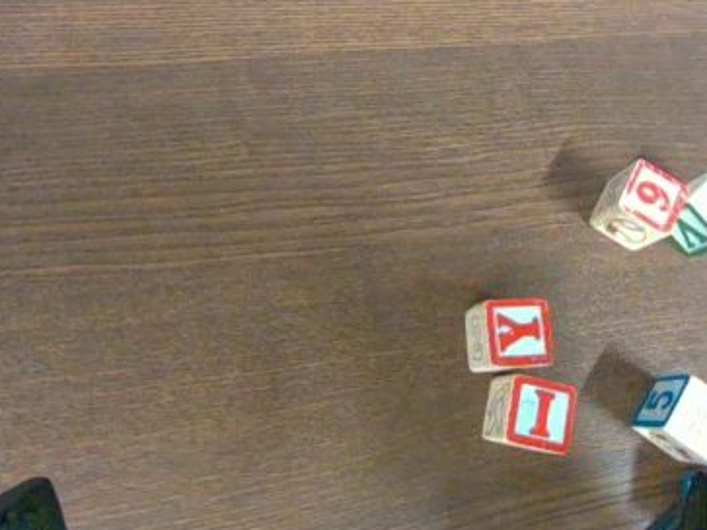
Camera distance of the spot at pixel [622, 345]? Close to 0.315 m.
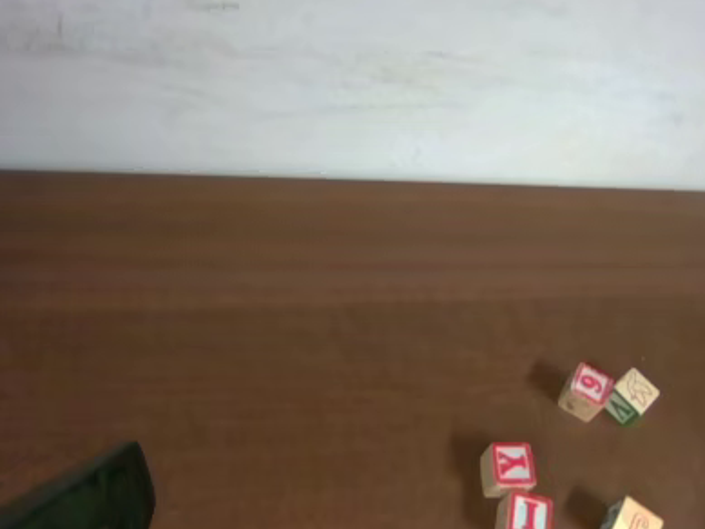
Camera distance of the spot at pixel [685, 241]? Close to 0.596 m.
